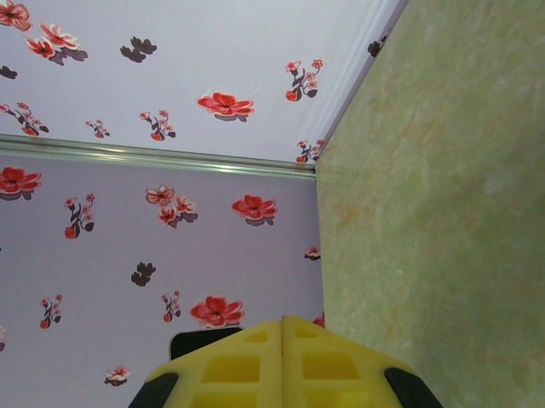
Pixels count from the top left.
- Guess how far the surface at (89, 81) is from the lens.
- ~64.5 cm
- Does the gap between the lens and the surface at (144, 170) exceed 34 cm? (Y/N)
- Y
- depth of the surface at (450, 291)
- ~33.3 cm
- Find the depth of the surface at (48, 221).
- ~76.3 cm
